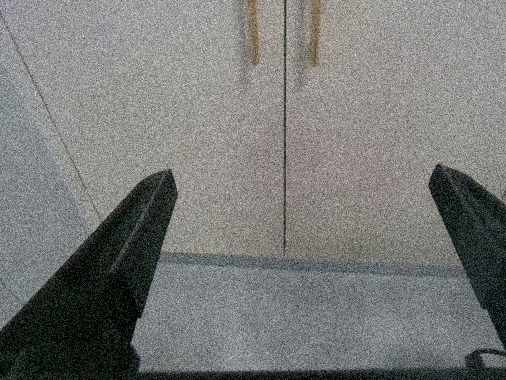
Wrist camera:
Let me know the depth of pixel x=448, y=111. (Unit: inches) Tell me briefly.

The camera depth at pixel x=448, y=111 is 19.1 inches.

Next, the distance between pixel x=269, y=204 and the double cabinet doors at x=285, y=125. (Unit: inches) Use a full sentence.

From pixel x=269, y=204 to the double cabinet doors at x=285, y=125 it is 6.9 inches.

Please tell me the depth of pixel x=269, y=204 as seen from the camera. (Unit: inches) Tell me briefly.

Along the camera's viewing axis, pixel x=269, y=204 is 25.9 inches out.

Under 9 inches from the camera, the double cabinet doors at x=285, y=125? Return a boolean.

False

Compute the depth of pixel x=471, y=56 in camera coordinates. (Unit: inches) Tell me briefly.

The depth of pixel x=471, y=56 is 17.0 inches.

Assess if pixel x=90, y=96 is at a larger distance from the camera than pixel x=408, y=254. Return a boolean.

False

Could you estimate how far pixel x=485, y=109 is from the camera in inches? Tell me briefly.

Pixel x=485, y=109 sits 18.7 inches from the camera.

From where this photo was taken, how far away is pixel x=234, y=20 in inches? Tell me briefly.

The distance from the camera to pixel x=234, y=20 is 17.7 inches.

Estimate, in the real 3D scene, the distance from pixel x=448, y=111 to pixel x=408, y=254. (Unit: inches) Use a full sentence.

A straight line from pixel x=448, y=111 to pixel x=408, y=254 would be 13.1 inches long.

